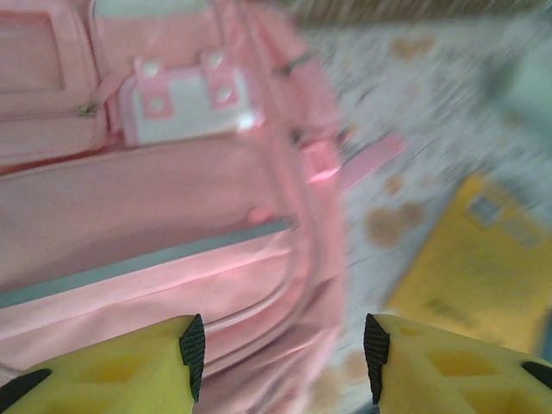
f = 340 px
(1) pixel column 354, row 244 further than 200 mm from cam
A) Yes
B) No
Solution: A
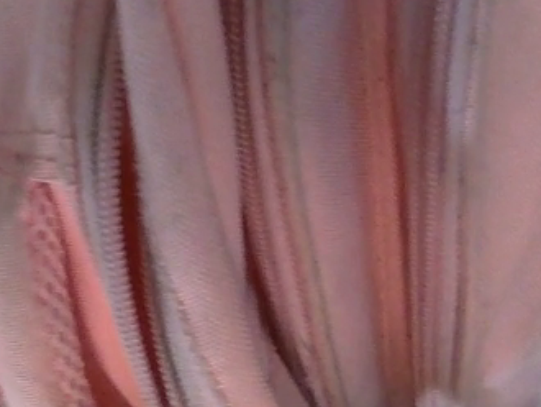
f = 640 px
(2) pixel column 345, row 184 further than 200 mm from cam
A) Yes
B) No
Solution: B
